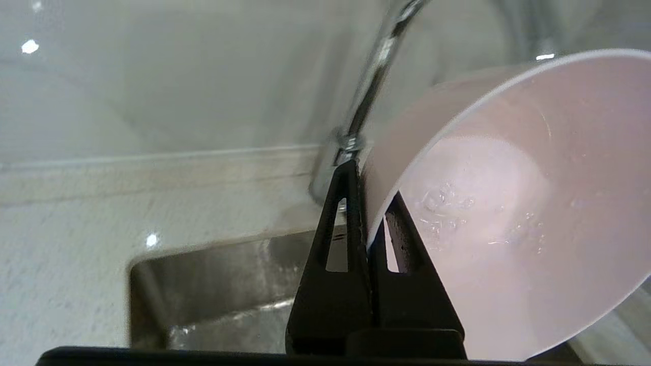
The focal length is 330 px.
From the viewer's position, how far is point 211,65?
1.228ft

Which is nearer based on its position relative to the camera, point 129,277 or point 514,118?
point 514,118

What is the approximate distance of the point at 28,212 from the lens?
39.9cm

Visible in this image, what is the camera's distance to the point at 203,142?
0.46 metres

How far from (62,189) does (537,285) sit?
512 millimetres

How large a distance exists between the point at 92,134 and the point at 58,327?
0.22 metres

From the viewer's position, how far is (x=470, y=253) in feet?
0.54

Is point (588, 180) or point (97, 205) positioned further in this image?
point (97, 205)

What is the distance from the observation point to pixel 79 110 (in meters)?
0.37

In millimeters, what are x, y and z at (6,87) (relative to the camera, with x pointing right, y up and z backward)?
(-319, 100, -327)

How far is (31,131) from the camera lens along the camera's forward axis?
369 millimetres

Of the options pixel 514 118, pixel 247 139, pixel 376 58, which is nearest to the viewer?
pixel 514 118

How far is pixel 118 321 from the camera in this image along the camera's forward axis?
33.5 centimetres

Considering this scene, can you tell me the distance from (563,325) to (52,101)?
473mm

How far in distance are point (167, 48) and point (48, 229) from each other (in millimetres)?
260

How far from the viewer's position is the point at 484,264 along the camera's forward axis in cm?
16.3

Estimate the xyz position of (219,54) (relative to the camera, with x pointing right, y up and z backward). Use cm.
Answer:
(-11.9, 15.0, -36.8)

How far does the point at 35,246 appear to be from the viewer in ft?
1.22

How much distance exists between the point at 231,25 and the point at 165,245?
0.27m

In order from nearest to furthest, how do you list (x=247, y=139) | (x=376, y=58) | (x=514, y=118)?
(x=514, y=118) < (x=376, y=58) < (x=247, y=139)

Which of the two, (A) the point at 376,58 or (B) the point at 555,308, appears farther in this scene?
(A) the point at 376,58

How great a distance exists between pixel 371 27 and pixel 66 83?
34.1 cm

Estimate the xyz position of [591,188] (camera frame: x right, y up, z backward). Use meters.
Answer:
(0.115, 0.000, -0.142)
